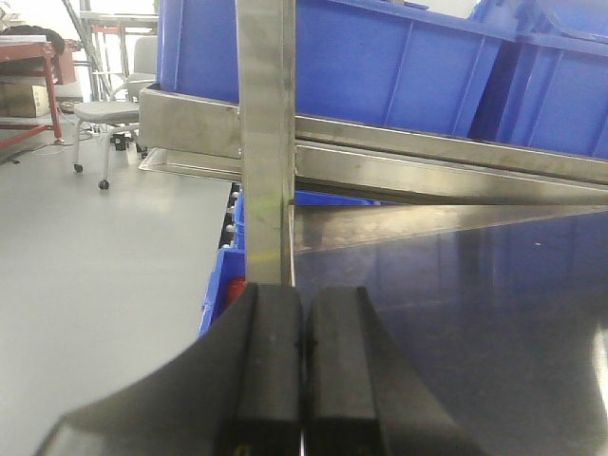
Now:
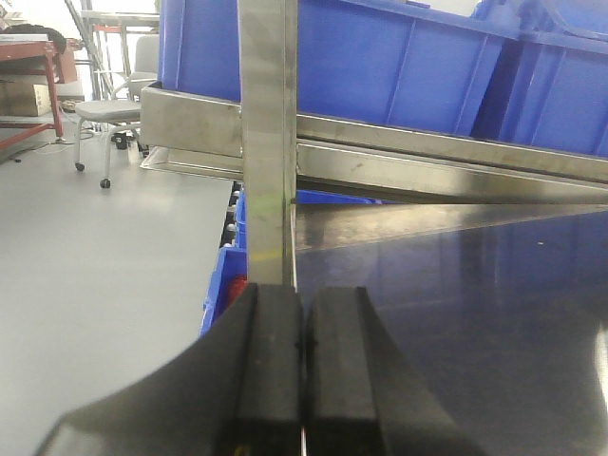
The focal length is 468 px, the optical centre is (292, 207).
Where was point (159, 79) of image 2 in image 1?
[157, 80]
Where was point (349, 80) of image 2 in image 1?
[347, 81]
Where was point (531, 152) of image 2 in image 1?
[528, 153]
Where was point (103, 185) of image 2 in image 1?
[101, 186]
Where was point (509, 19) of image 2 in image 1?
[507, 21]
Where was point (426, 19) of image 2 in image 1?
[423, 21]
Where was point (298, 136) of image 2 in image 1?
[297, 137]
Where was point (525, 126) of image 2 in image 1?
[523, 127]
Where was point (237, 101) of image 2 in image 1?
[236, 102]
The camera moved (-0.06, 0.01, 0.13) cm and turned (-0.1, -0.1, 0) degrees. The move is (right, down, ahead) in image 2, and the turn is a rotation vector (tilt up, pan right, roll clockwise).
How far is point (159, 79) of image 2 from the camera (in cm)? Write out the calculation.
Same point in image 1: (157, 80)
Lens distortion: small
With the camera's turn undone = (157, 80) rotated by (0.1, 0.1, 0) degrees = (158, 79)
Shift in x = 158 - 159 = -1 px, too small to triangulate
Estimated depth: about 64.0 cm
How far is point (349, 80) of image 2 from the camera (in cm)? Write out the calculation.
Same point in image 1: (347, 81)
Lens distortion: small
With the camera's turn undone = (347, 81) rotated by (0.1, 0.1, 0) degrees = (348, 80)
Shift in x = 348 - 349 = -1 px, too small to triangulate
Estimated depth: about 62.5 cm
